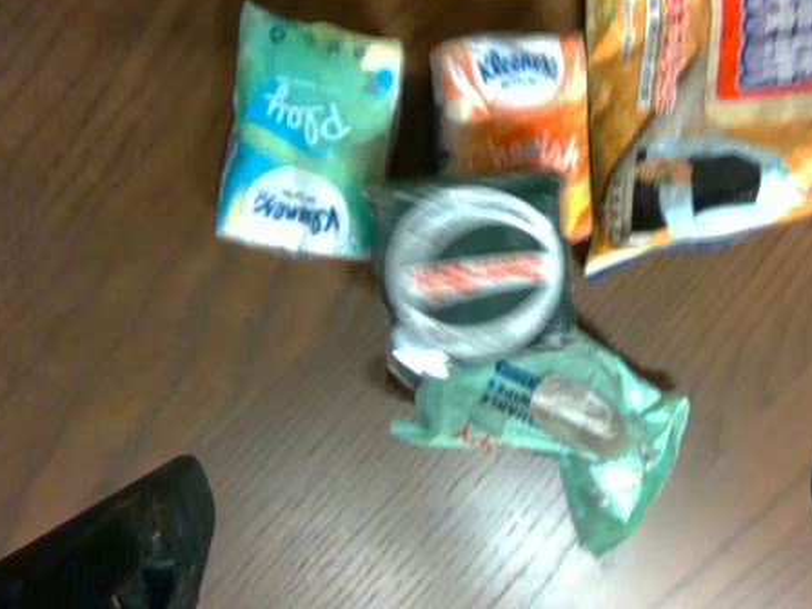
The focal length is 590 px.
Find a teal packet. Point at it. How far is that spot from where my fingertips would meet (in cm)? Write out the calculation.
Where the fingertips would meet: at (494, 496), depth ~ 9.5 cm
Teal packet: at (316, 75), depth ~ 18.5 cm
Forward = object depth - fingertip depth = 18.5 - 9.5 = 9.0 cm
Right of the fingertips ~ -5.6 cm
Down from the fingertips ~ -9.9 cm
Distance = sqrt(forward**2 + right**2 + down**2) = sqrt(9.0**2 + (-5.6)**2 + (-9.9)**2) = 14.5 cm
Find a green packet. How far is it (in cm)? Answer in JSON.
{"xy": [564, 402], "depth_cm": 22.1}
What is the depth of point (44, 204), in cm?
19.7
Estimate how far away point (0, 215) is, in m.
0.194
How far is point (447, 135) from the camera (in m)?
0.208
